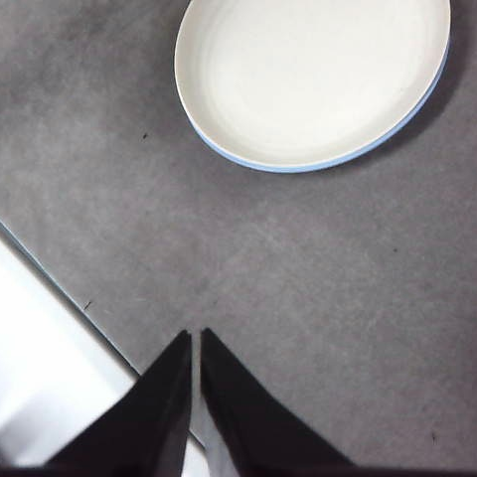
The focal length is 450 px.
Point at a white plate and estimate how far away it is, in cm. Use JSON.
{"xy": [309, 70], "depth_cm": 35.5}
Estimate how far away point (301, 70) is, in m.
0.357
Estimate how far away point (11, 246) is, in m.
0.426
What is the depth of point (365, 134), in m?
0.315
